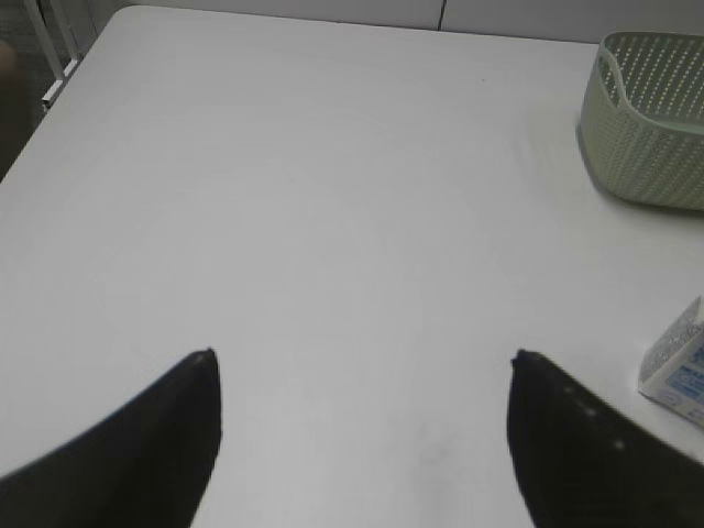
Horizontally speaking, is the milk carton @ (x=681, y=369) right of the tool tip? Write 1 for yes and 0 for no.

1

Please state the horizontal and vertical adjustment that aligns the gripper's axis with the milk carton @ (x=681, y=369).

193 mm right, 110 mm down

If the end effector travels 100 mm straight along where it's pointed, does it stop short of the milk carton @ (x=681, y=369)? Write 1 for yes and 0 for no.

1

